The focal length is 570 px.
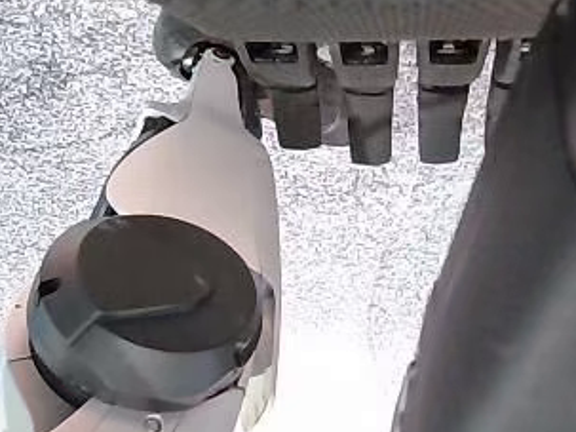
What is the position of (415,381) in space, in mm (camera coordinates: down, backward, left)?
(30, -102, -23)

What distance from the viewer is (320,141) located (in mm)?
200

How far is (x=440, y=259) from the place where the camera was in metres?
0.625

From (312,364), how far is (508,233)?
0.709 m

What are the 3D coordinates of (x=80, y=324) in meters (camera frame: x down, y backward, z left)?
(0.037, -0.218, 0.069)

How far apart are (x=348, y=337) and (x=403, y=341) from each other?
0.222 ft

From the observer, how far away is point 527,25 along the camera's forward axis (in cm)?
7.4

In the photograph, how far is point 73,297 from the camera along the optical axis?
0.224 m

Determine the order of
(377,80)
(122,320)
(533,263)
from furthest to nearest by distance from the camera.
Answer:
1. (122,320)
2. (377,80)
3. (533,263)

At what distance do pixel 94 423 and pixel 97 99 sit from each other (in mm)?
477

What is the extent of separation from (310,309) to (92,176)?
0.932 ft

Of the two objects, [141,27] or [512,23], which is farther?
[141,27]

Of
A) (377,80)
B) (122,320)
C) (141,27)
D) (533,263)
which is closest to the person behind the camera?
(533,263)

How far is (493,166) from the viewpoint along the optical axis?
0.073m

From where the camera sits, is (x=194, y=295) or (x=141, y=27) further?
(x=141, y=27)

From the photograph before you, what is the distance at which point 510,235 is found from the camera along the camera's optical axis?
67mm

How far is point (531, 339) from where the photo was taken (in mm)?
65

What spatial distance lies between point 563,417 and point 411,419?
34mm

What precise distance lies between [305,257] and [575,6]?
61.2 cm

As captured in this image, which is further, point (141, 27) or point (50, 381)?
point (141, 27)

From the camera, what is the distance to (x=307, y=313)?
70.8 cm

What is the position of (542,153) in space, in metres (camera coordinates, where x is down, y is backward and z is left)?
(-0.007, -0.061, -0.028)

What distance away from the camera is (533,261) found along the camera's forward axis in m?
0.063
